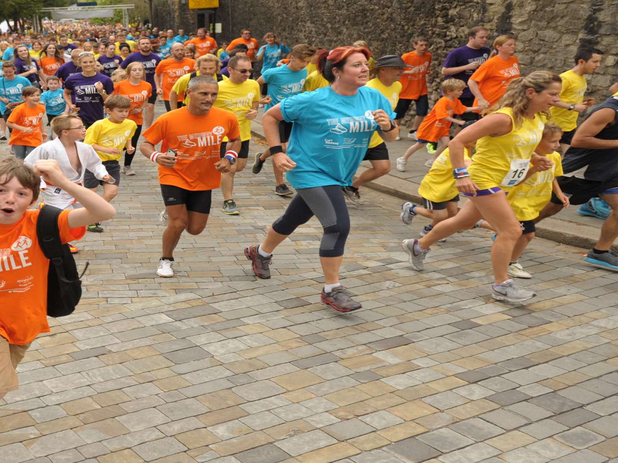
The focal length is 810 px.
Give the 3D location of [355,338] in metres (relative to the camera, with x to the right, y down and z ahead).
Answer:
(0.32, 0.73, 5.60)

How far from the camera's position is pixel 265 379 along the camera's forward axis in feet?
16.1

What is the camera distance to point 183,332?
221 inches

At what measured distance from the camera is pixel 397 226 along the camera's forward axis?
894cm

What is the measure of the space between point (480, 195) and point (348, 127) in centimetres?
114

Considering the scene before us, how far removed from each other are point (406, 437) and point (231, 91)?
243 inches

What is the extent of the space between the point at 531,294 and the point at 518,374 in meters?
1.41

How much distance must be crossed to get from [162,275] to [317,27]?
15.4 metres

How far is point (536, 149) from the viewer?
688cm

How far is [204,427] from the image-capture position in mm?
4256

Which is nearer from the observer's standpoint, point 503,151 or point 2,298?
point 2,298

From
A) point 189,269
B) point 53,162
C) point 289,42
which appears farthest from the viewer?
point 289,42

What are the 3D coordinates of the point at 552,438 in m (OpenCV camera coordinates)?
(1.25, 1.06, 4.22)

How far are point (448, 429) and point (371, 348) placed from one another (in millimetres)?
1189

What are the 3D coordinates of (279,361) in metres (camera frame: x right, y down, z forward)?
(-0.19, 0.83, 5.16)

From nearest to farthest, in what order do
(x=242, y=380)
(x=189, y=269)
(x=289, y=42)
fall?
(x=242, y=380)
(x=189, y=269)
(x=289, y=42)

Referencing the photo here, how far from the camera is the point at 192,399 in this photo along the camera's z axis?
15.1 ft

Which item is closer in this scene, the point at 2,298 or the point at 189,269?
the point at 2,298

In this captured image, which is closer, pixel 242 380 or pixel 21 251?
pixel 21 251

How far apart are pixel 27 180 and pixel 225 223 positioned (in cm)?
529

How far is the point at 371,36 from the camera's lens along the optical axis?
17826 millimetres

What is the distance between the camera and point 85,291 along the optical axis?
6.43 metres

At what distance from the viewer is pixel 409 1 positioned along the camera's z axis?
15995 millimetres
